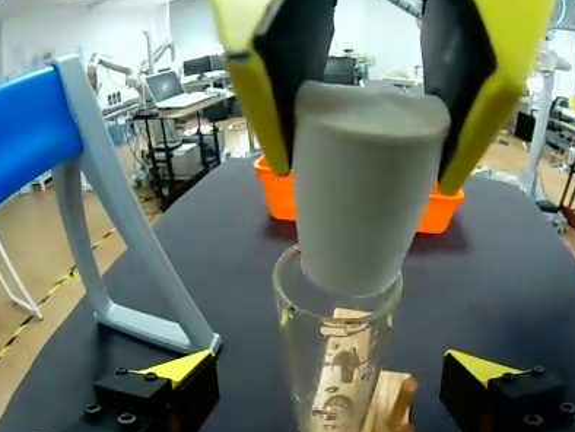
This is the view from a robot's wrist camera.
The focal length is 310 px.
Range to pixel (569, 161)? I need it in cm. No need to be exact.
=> about 279 centimetres
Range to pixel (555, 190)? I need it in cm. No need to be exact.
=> about 223 centimetres
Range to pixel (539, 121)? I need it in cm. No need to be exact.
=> about 163 centimetres
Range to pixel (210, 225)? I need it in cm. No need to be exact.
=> about 47 centimetres
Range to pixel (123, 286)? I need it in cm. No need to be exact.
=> about 36 centimetres
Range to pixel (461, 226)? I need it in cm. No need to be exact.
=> about 42 centimetres
